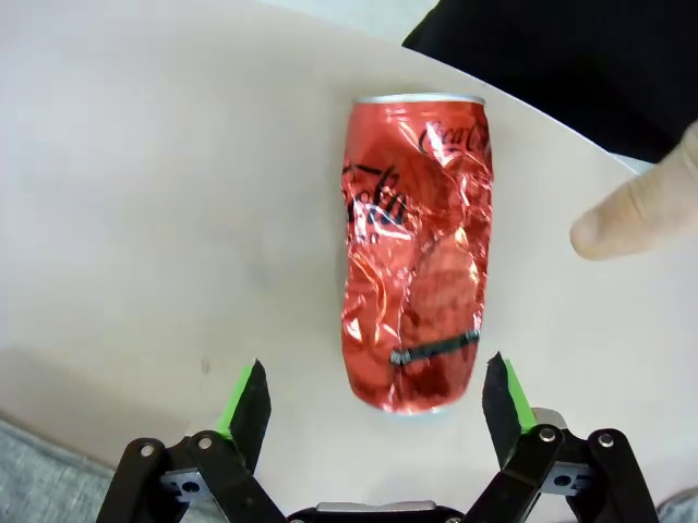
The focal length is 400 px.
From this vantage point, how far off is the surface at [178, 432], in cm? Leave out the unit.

19.5

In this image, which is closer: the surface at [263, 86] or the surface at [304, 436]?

surface at [263, 86]

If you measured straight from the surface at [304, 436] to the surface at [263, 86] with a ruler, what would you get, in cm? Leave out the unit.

17.7

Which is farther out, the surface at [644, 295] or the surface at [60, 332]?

surface at [644, 295]

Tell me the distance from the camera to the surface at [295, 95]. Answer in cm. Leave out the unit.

15.8

